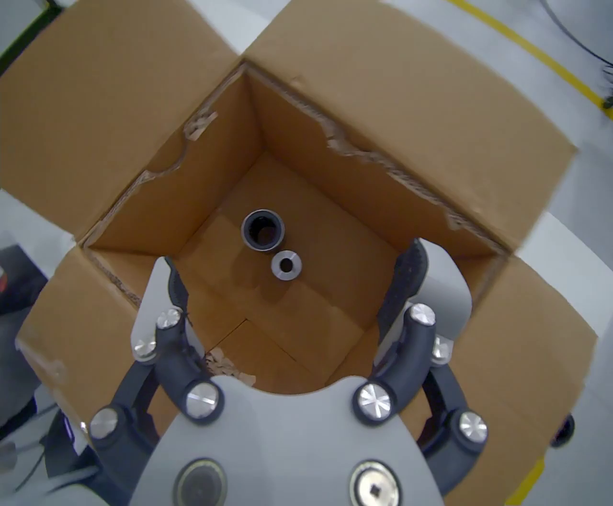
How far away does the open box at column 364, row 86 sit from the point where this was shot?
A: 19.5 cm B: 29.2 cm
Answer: A
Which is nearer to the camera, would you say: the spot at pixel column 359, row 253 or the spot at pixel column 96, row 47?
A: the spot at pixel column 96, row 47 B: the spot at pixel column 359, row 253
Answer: A
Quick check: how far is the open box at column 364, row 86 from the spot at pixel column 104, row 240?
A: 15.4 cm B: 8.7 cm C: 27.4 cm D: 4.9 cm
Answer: C
